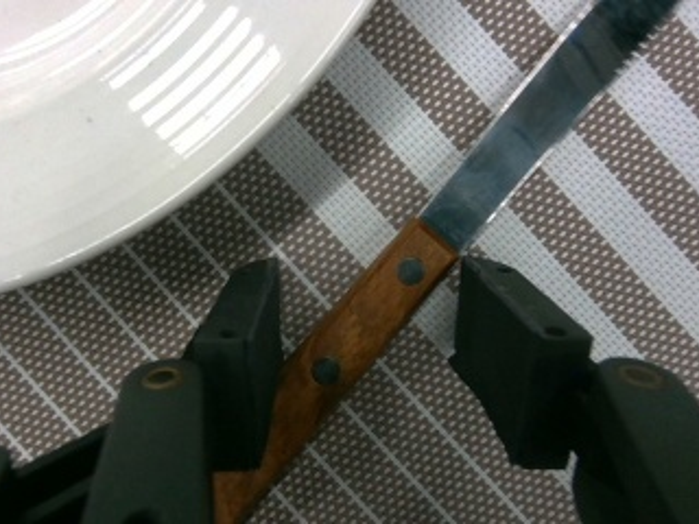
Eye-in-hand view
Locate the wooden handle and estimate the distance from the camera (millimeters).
392,287, 96 mm

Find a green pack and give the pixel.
I can't see the green pack here.

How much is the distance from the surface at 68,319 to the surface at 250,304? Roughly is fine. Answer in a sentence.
The surface at 68,319 and the surface at 250,304 are 65 mm apart.

